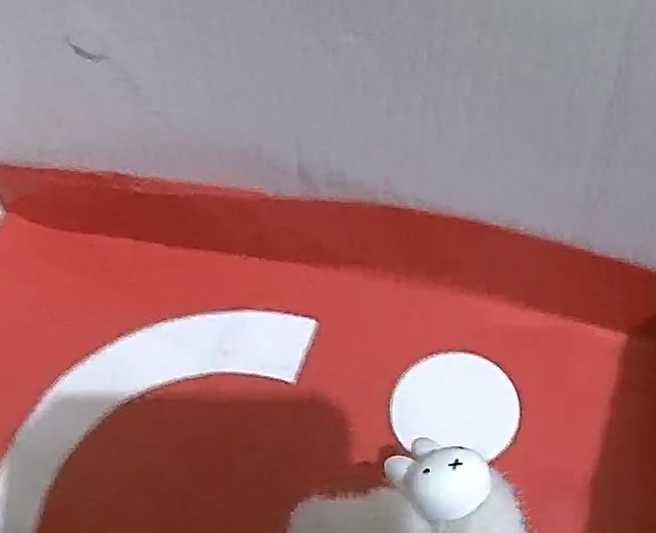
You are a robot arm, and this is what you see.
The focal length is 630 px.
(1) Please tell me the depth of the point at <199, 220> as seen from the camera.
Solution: It's about 18 centimetres away.
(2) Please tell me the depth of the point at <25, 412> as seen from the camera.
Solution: It's about 16 centimetres away.
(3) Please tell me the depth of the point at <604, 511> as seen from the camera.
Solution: It's about 12 centimetres away.
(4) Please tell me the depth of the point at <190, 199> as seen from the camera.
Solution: It's about 18 centimetres away.
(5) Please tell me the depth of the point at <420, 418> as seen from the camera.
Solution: It's about 14 centimetres away.
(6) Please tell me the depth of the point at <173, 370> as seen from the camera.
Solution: It's about 16 centimetres away.
